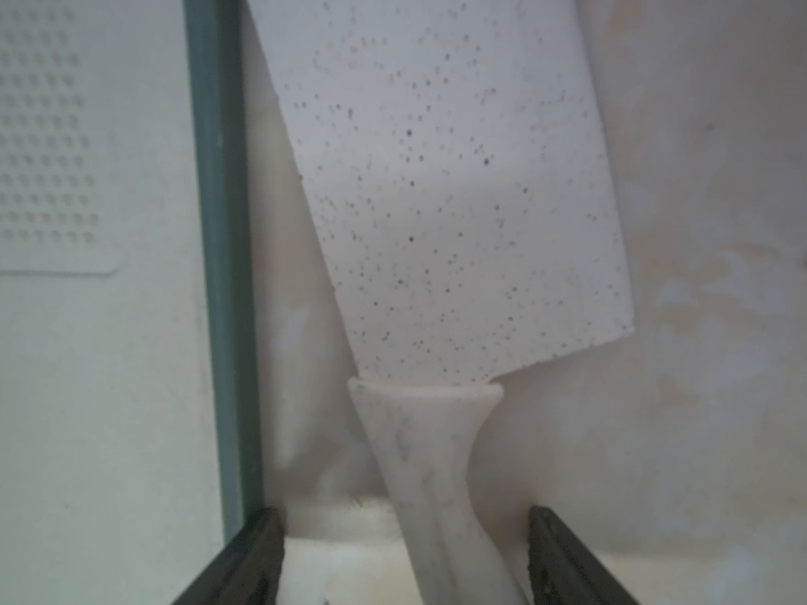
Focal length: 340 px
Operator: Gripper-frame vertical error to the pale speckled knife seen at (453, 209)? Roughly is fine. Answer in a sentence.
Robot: The up/down move of the end effector in its own frame that lines it up with the pale speckled knife seen at (453, 209) is 3 in up.
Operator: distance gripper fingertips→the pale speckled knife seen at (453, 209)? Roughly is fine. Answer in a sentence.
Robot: Distance from the claw tips to the pale speckled knife seen at (453, 209) is estimated at 3 in.
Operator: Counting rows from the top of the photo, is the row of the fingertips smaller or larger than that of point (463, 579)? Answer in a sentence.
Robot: The row number is smaller for the fingertips.
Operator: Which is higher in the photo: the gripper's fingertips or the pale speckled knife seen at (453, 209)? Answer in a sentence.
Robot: In the photo, the pale speckled knife seen at (453, 209) appears higher than the gripper's fingertips.
